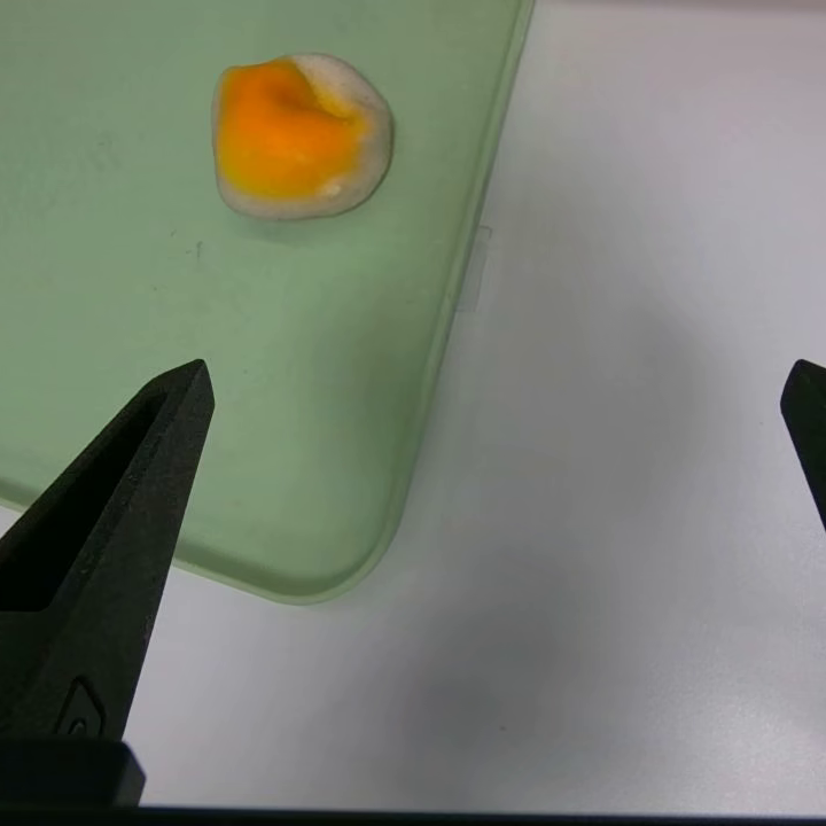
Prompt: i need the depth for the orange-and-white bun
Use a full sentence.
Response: As far as I can tell, the orange-and-white bun is 9.4 inches from the camera.

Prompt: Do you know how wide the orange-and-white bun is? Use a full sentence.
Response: The true width of the orange-and-white bun is 2.3 inches.

